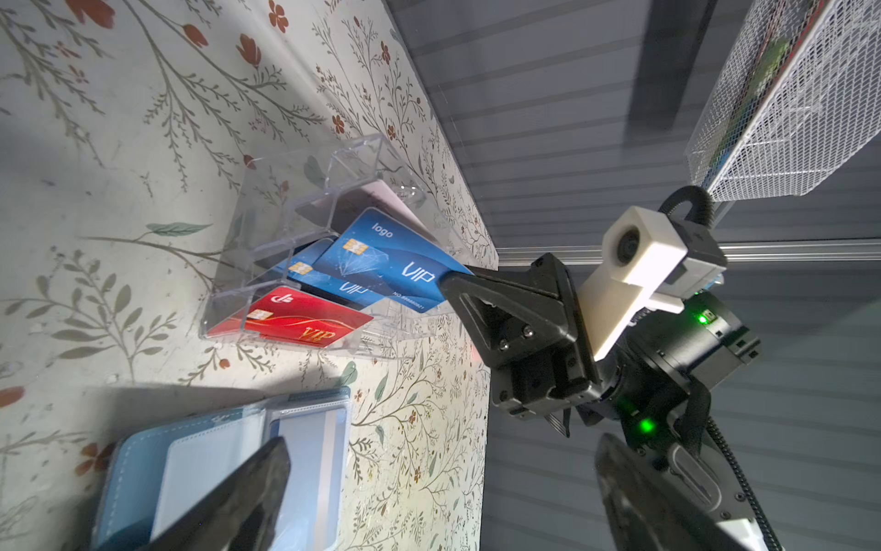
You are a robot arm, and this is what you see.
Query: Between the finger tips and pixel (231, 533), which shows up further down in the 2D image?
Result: pixel (231, 533)
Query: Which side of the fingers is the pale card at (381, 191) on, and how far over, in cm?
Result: 2.9 centimeters left
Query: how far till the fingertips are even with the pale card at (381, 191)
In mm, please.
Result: 99 millimeters
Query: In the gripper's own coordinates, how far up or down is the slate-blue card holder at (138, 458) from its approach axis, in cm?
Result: 3.1 centimeters down
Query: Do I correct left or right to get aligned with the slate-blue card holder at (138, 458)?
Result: left
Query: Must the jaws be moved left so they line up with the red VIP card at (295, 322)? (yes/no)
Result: yes
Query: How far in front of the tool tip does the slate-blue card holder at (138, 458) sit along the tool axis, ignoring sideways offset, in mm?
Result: 21 millimeters
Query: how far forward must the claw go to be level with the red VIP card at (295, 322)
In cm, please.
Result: 9.9 centimeters
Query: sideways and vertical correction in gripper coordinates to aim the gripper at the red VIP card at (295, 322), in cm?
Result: 8.8 centimeters left, 2.2 centimeters down
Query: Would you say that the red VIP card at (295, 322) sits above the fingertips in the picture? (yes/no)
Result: yes
